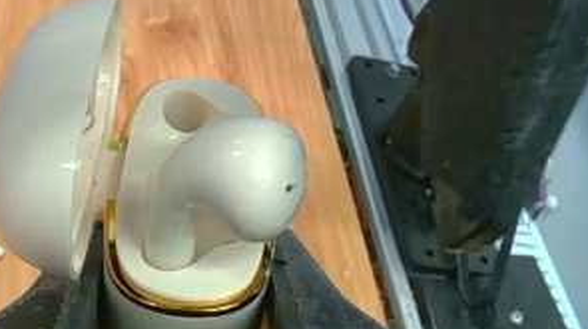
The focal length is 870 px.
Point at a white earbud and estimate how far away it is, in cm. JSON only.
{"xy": [232, 176], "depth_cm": 9.7}
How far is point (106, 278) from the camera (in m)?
0.112
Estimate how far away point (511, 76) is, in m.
0.088
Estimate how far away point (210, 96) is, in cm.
13.9
